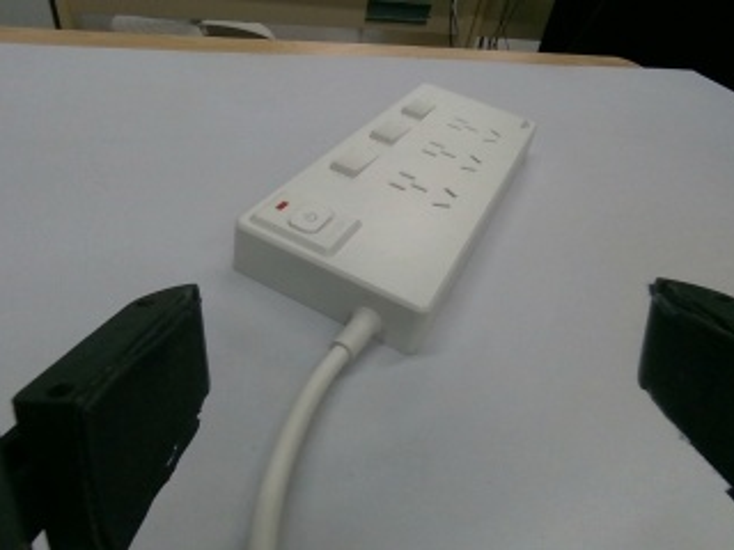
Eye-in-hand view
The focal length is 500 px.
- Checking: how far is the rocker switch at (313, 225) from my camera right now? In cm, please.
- ~20.3 centimetres
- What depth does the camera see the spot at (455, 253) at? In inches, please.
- ~8.3 inches
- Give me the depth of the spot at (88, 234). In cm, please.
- ~21.7 centimetres
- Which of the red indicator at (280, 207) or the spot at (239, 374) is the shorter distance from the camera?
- the spot at (239, 374)
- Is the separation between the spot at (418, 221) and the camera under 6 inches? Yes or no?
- no
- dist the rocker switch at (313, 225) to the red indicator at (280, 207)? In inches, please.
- ~0.7 inches
